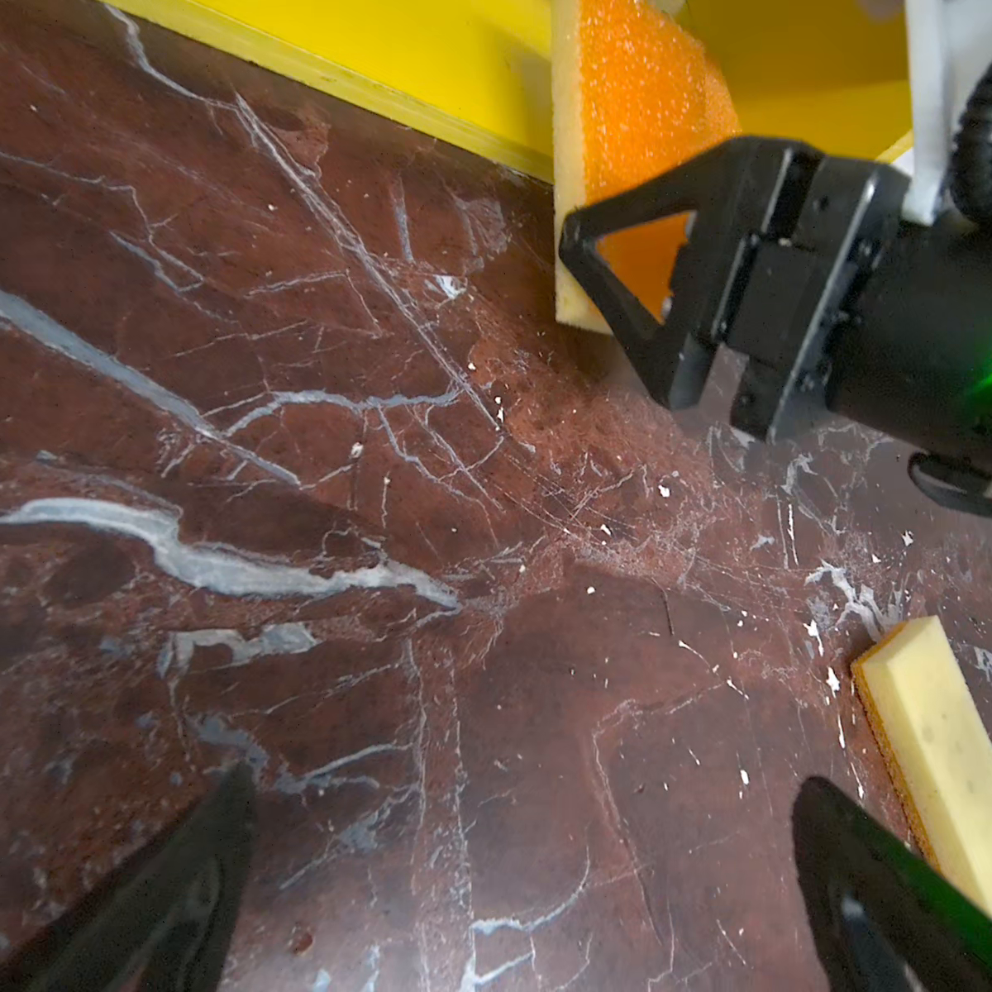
Which vertical edge of the picture, right or left, is furthest from the pale yellow sponge at (951,779)?
Left.
Which way would a fan aimed from the skewed orange-topped sponge at (642,108) at the pale yellow sponge at (951,779) push the air, right or left as seen by the camera?
Right.
